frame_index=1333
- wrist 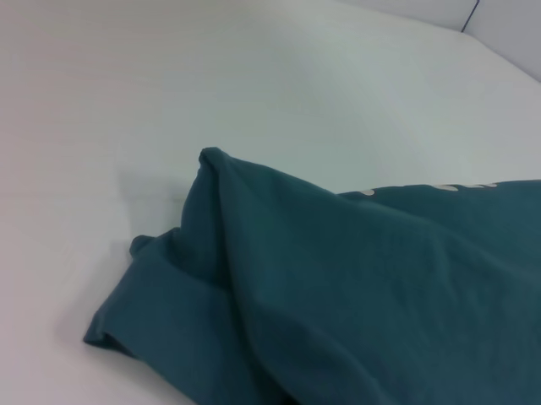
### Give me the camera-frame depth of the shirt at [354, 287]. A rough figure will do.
0.32 m

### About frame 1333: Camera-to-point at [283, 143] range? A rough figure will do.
0.46 m

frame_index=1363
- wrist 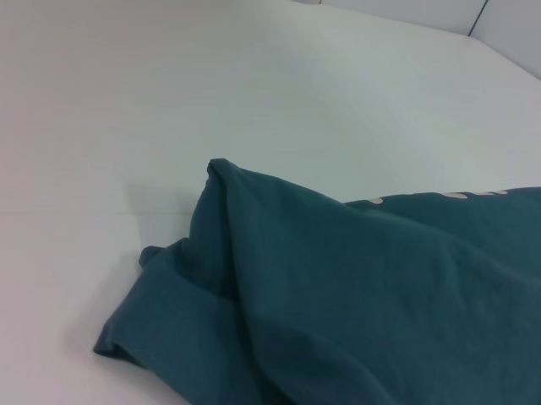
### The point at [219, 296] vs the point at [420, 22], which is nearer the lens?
The point at [219, 296]

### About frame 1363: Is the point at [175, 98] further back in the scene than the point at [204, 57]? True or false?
False

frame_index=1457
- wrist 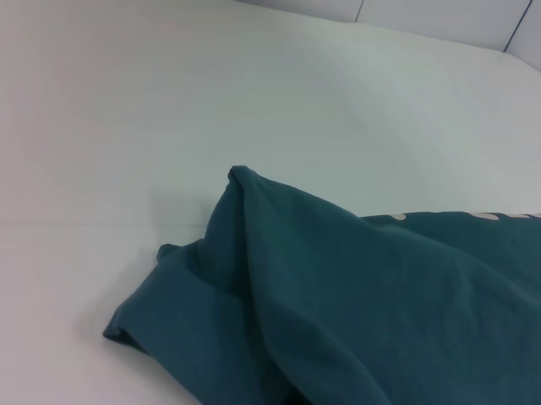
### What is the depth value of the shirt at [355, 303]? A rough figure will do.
0.31 m

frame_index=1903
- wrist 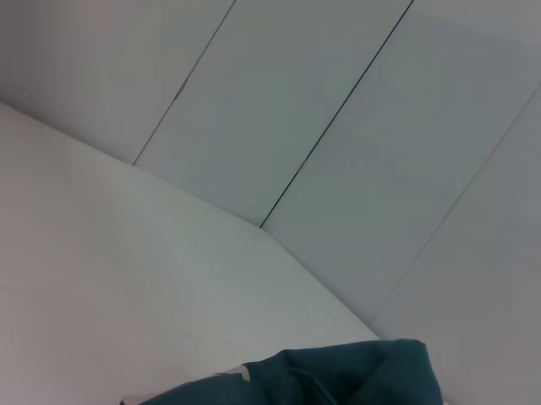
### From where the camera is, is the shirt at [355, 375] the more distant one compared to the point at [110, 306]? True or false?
False

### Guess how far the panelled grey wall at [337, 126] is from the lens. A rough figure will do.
1.23 m

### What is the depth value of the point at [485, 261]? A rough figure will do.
0.90 m

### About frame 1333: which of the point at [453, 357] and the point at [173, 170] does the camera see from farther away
The point at [173, 170]

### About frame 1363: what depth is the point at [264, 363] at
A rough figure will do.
0.26 m

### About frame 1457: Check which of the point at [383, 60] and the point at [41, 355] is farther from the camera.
The point at [383, 60]

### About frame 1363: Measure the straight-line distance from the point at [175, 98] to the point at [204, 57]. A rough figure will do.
0.12 m

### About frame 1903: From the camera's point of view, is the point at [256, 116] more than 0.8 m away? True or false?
True

